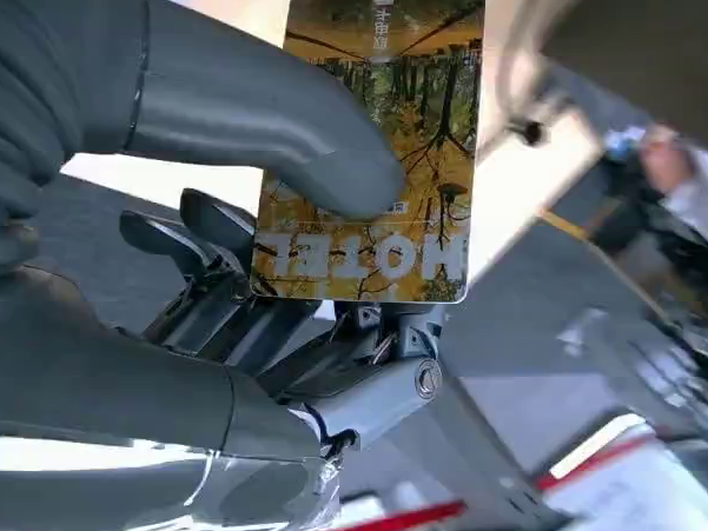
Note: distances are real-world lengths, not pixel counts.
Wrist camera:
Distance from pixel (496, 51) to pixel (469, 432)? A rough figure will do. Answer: 124 centimetres
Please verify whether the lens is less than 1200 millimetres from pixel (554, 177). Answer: Yes
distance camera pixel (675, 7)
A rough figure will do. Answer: 33 centimetres
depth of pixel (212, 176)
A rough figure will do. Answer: 38 centimetres
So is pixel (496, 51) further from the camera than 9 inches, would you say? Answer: Yes
